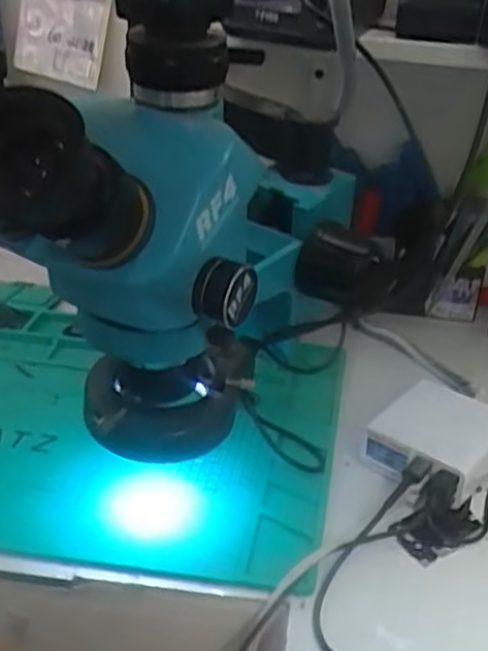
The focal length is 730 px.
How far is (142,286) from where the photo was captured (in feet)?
1.136

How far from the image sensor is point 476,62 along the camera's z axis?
0.593 metres

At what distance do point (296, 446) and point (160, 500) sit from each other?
116 millimetres

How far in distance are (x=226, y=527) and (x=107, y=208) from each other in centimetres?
27.3

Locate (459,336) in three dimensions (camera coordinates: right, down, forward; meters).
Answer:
(0.229, 0.012, 0.767)

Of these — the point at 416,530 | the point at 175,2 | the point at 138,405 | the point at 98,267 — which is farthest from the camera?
the point at 416,530

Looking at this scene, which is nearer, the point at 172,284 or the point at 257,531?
the point at 172,284

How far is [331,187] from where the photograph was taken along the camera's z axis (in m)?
0.505

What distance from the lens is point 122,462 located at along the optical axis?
0.555 metres

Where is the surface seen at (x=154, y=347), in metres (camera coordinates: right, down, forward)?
(-0.049, 0.012, 0.408)

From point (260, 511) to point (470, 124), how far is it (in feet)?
1.307

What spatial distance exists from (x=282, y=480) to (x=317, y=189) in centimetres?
21.3

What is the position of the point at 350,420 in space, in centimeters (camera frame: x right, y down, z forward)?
(8.6, 7.7, 58.6)

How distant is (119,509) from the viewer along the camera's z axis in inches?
20.65

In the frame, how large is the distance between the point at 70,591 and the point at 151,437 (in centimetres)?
12.9

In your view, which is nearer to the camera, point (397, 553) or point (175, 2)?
point (175, 2)

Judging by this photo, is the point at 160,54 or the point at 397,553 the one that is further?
the point at 397,553

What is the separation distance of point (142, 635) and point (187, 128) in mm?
329

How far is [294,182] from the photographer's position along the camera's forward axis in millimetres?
520

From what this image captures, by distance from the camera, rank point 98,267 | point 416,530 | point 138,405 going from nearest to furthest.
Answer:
point 98,267, point 138,405, point 416,530

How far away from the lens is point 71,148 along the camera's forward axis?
29.2cm

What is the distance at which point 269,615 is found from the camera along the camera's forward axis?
1.488ft

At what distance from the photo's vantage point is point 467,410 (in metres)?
0.564
